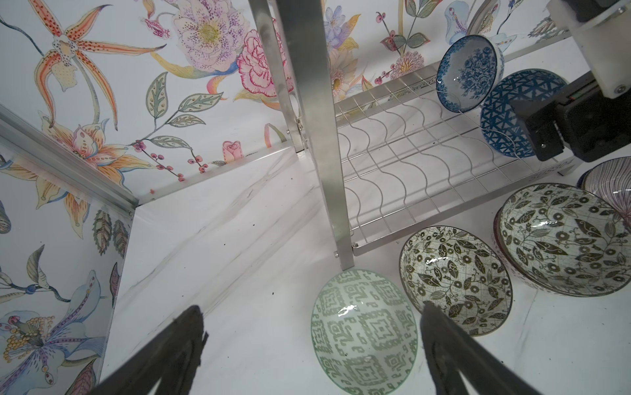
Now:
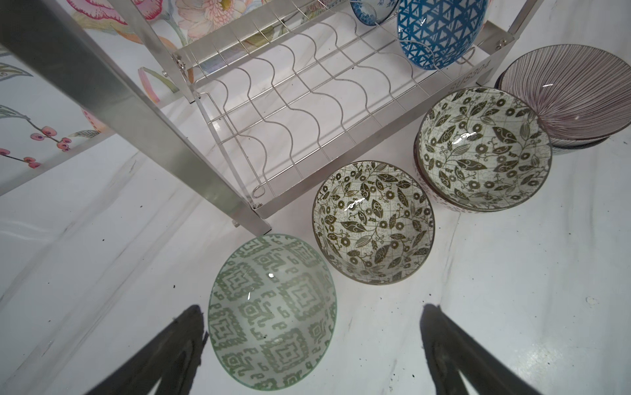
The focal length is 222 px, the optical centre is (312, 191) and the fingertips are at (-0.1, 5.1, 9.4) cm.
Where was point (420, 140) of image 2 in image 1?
[500, 218]
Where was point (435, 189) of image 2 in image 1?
[514, 263]
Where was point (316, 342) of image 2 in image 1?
[395, 370]
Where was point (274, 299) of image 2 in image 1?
[355, 325]
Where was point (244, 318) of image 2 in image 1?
[331, 334]
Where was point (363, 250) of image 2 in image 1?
[437, 303]
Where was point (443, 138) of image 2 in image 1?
[522, 219]
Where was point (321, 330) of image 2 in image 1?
[399, 361]
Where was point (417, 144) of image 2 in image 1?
[498, 221]
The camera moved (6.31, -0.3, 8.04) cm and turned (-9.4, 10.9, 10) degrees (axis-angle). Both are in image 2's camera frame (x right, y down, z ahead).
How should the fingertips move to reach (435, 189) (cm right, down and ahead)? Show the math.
Match in image 1: (514, 263)
Lens distortion: small
Without the rotation = (514, 263) rotated by (9.4, -10.9, -10) degrees = (449, 191)
Shift in x = 449 - 435 = 14 px
Pixels from centre = 449 - 312 = 137 px
Depth = (focal length * move right - pixels from centre * move ahead) / shift = (222 * 6.31 - 137 * 8.04) / 14 = (1400.82 - 1101.48) / 14 = 299.34 / 14 = 21.4 cm
Right of the camera = (x - centre x) * depth / focal length = (435 - 312) * 21.4 / 222 = 11.9 cm
Down from the camera = (y - centre y) * depth / focal length = (189 - 191) * 21.4 / 222 = -0.2 cm
Offset = (right, down, depth) - fingertips = (11.9, -0.2, 21.4) - (-0.1, 5.1, 9.4) = (12.0, -5.3, 12.0) cm
If I closed now, would that point be between the fingertips? no
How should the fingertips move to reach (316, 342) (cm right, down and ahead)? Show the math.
Match in image 1: (395, 370)
Lens distortion: small
Without the rotation = (395, 370) rotated by (9.4, -10.9, -10) degrees = (366, 298)
Shift in x = 366 - 316 = 50 px
Pixels from centre = 366 - 312 = 54 px
Depth = (focal length * move right - pixels from centre * move ahead) / shift = (222 * 6.31 - 54 * 8.04) / 50 = (1400.82 - 434.16) / 50 = 966.66 / 50 = 19.3 cm
Right of the camera ~ 0.4 cm
Down from the camera ~ 12.3 cm
Offset = (right, down, depth) - fingertips = (0.4, 12.3, 19.3) - (-0.1, 5.1, 9.4) = (0.5, 7.2, 9.9) cm
If I closed now, would that point be between the fingertips? no
